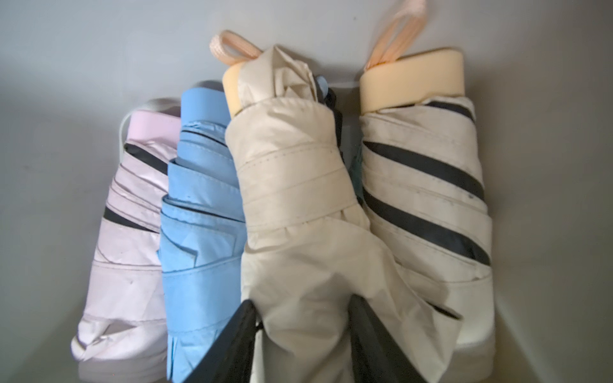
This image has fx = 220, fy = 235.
TCP advance needed to reach the light blue umbrella = 1.1 inches
TCP vertical move in camera frame for the light blue umbrella = up
the light blue umbrella offset left or right of the jaws = 2.1 inches to the left
